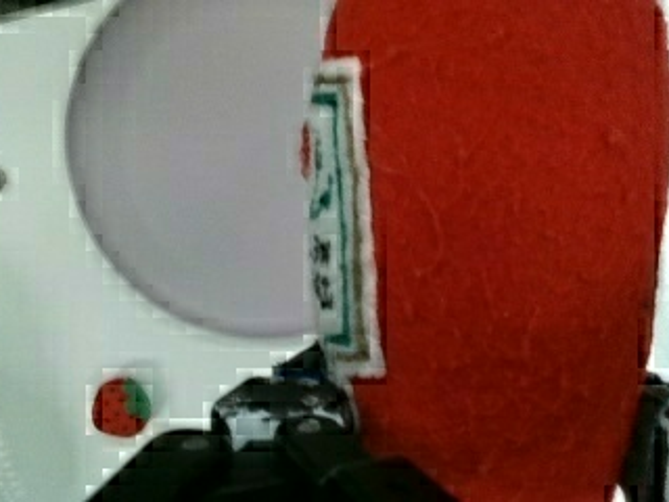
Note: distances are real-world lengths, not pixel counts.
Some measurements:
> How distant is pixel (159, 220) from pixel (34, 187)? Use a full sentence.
The actual distance between pixel (34, 187) and pixel (159, 220) is close to 86 millimetres.
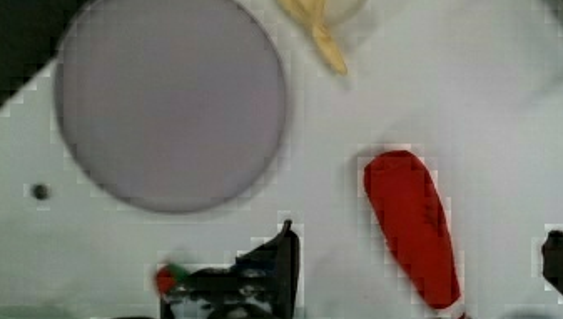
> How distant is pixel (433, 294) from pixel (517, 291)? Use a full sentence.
The actual distance between pixel (517, 291) and pixel (433, 294) is close to 98 millimetres.
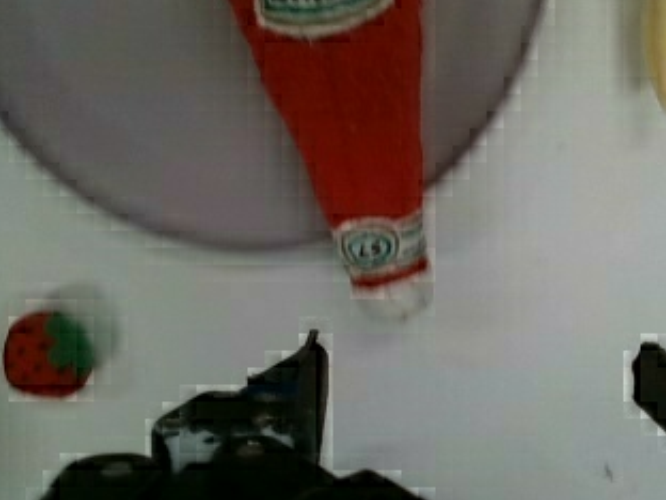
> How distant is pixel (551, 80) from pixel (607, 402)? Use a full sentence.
The actual distance between pixel (607, 402) and pixel (551, 80) is close to 142 millimetres.
